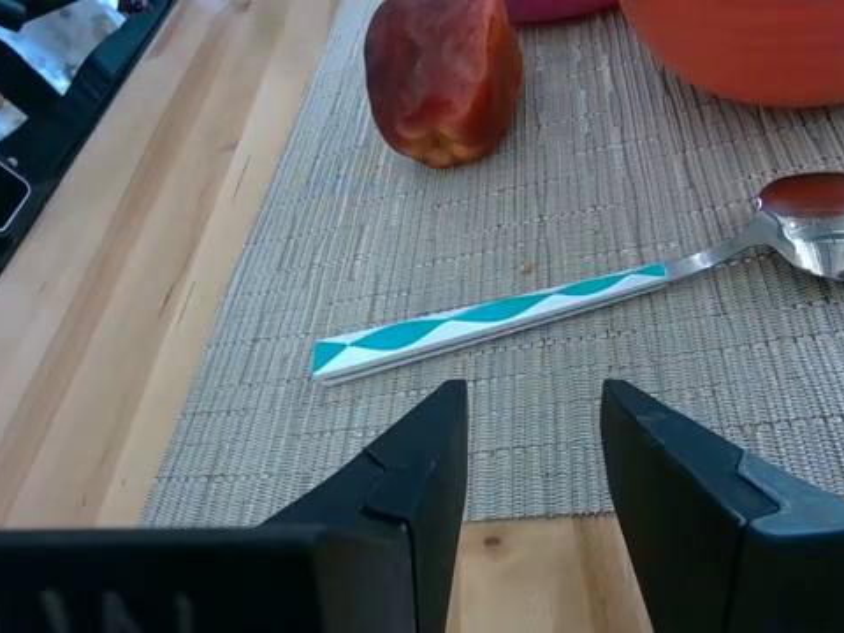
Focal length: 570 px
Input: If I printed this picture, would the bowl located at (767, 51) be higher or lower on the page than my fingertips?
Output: Higher.
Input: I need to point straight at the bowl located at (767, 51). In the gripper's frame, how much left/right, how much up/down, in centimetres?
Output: Right: 6.8 centimetres / up: 6.9 centimetres.
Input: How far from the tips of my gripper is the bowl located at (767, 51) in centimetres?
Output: 12.8 centimetres.
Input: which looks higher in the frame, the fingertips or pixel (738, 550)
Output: The fingertips.
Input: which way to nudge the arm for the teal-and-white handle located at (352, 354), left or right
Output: Left.
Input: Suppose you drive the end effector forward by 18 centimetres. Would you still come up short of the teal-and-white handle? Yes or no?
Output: No.
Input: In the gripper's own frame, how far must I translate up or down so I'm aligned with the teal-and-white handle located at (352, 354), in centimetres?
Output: Down: 2.4 centimetres.
